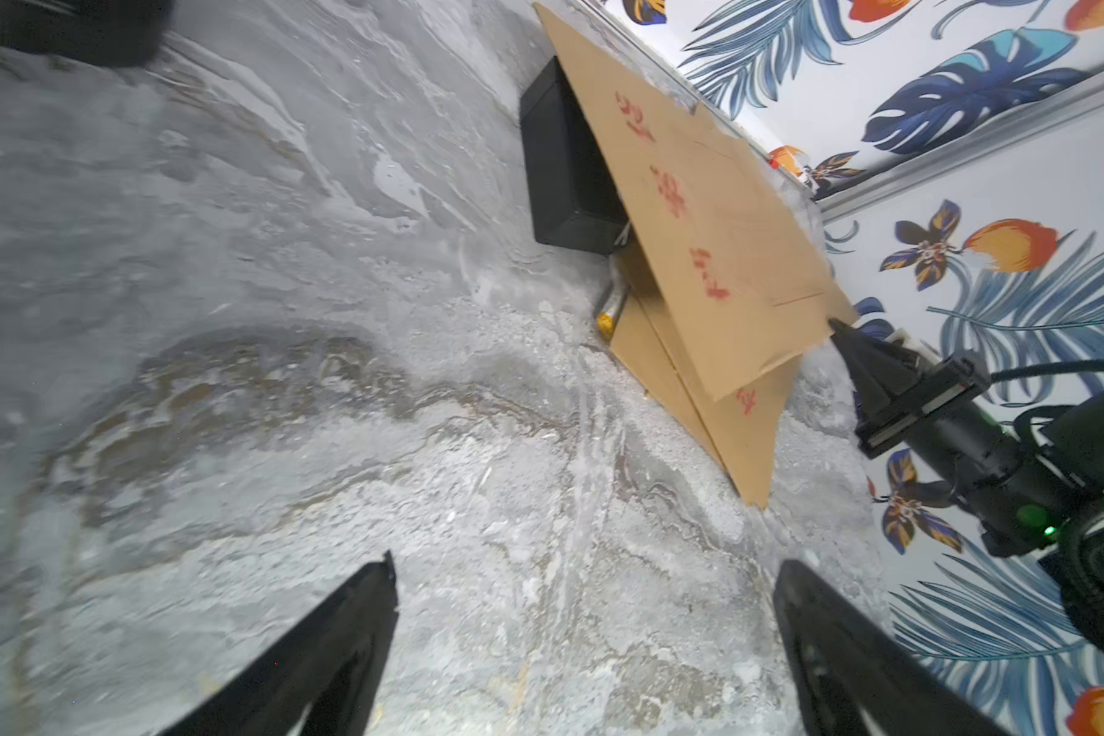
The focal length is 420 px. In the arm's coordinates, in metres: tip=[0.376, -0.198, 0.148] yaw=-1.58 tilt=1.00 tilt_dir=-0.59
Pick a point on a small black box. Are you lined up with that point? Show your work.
Small black box: pixel (579, 218)
Where the gripper would land if lowered straight down: (397, 539)
Offset right in the picture: about 0.073 m
Offset up in the picture: about 0.173 m
Picture right, in the arm's axes = (cos(yaw), sin(yaw)) = (cos(-1.58), sin(-1.58)) = (-0.009, -1.000)
Picture up, in the arm's axes = (-sin(yaw), cos(yaw)) = (1.000, -0.009)
Move = offset right * picture right + offset up * picture up = 0.073 * (-0.009, -1.000) + 0.173 * (1.000, -0.009) = (0.172, -0.075) m
Target = tip + move = (0.376, -0.198) + (0.172, -0.075) = (0.548, -0.273) m
Distance to move = sqrt(0.172^2 + (-0.075)^2) = 0.188 m
Lined up (within 0.02 m)? 0.188 >= 0.02, so no
